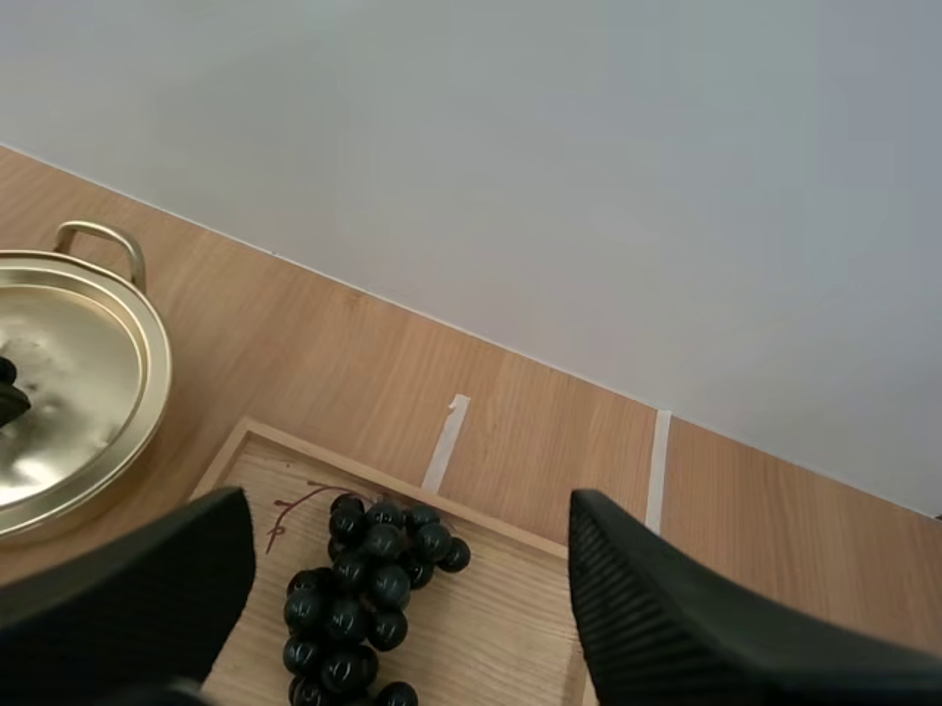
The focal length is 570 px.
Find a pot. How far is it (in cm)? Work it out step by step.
Pixel: (83, 337)
Edge pixels: (85, 222), (85, 518)
Span in the image = 518 - 222 = 296 px
Physical span ≈ 17.1 cm
Distance = focal length · physical span / span in the image = 570 · 17.1 / 296 = 32.9 cm
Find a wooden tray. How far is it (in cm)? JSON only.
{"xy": [492, 639], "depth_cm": 34.3}
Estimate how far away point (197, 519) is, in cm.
9.5
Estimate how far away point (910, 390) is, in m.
0.385
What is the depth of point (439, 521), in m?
0.342
